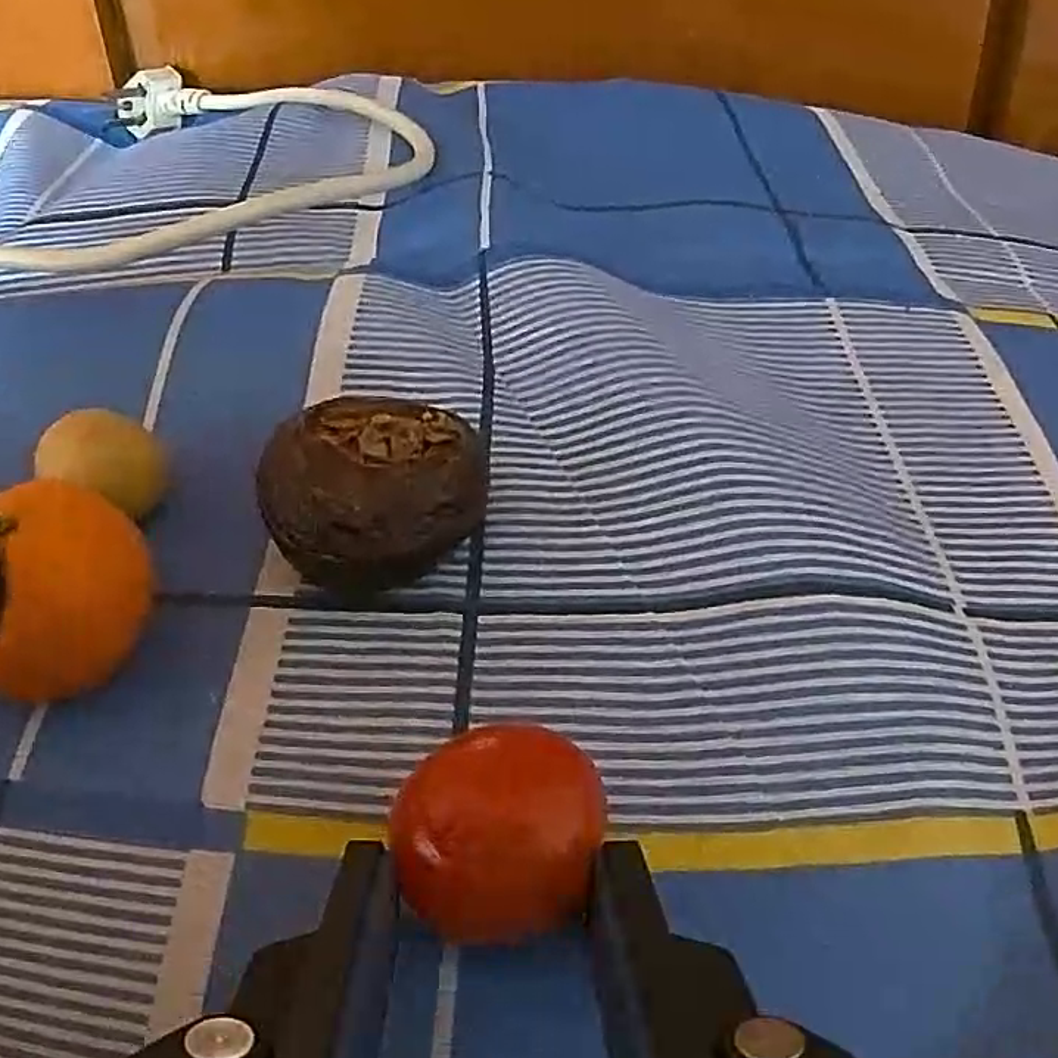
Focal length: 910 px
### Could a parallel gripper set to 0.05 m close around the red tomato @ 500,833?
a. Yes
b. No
a.

